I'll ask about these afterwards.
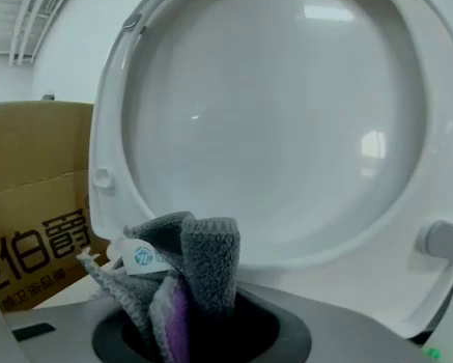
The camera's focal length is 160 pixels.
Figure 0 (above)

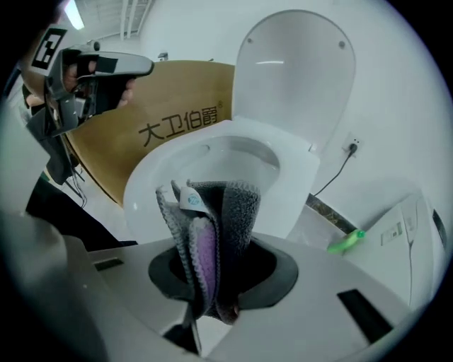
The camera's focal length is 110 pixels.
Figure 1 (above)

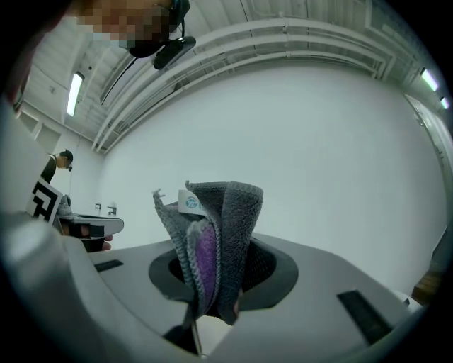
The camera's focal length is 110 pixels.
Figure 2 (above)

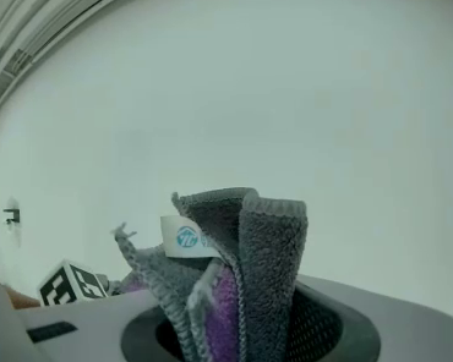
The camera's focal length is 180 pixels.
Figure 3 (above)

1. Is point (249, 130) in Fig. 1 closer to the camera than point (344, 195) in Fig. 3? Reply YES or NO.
YES
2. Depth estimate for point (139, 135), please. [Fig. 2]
124.3 cm
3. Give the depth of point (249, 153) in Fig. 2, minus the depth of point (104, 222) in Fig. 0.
43.4 cm
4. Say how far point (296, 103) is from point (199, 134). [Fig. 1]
30.2 cm
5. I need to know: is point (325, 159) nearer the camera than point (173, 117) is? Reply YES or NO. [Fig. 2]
YES
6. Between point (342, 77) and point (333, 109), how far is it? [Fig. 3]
13.9 cm
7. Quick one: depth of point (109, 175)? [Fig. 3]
71.7 cm
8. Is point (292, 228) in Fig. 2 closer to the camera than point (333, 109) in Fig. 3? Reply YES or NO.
YES
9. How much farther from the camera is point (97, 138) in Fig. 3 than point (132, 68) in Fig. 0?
63.6 cm
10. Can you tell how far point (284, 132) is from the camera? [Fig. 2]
55.3 cm
